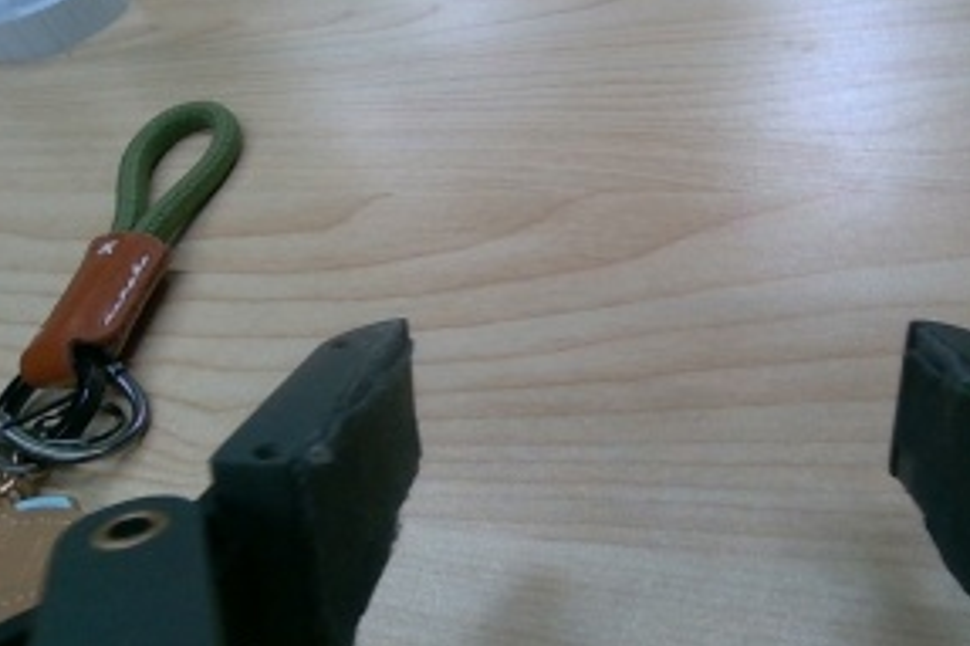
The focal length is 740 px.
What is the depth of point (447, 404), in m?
0.14
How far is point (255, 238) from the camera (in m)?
0.19
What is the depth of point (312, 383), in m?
0.08
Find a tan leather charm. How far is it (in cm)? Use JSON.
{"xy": [99, 309], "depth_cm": 16.0}
